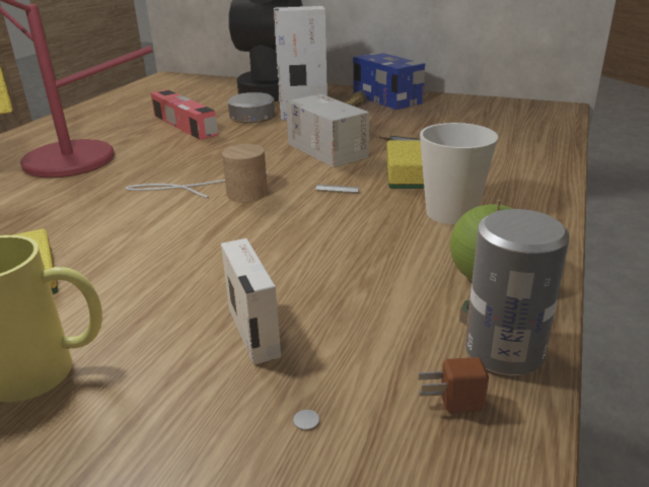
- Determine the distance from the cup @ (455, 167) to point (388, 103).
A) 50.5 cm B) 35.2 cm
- A
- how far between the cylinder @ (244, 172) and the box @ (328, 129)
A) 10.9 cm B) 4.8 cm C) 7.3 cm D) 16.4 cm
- D
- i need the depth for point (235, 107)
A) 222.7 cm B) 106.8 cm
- B
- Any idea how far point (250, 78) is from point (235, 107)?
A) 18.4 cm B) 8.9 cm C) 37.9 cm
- A
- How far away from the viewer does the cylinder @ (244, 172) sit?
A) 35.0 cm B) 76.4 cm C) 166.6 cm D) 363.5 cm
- B
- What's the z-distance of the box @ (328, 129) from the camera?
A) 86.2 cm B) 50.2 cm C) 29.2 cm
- A
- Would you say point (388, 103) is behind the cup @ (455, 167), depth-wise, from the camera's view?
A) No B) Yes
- B
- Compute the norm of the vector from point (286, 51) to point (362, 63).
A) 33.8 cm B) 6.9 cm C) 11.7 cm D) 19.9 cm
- D
